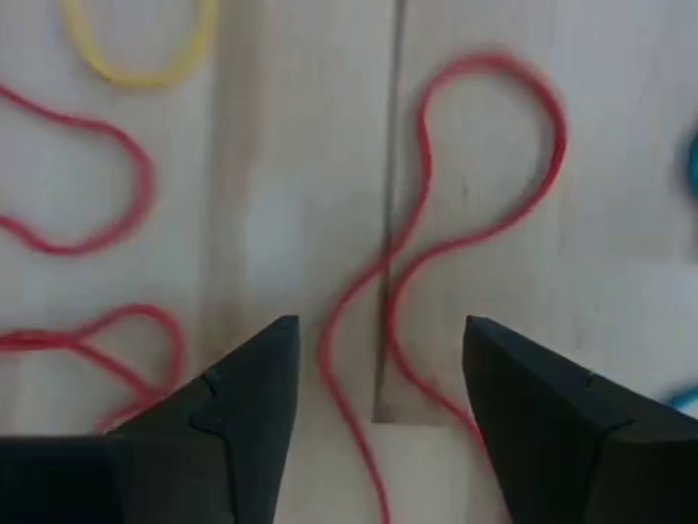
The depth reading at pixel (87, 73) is 115 millimetres.
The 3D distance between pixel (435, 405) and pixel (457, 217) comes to 47 millimetres.
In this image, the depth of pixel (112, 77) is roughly 115 millimetres.
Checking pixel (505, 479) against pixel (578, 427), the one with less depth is pixel (578, 427).
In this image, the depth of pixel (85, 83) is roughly 115 millimetres.
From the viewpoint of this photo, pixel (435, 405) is 119 millimetres away.
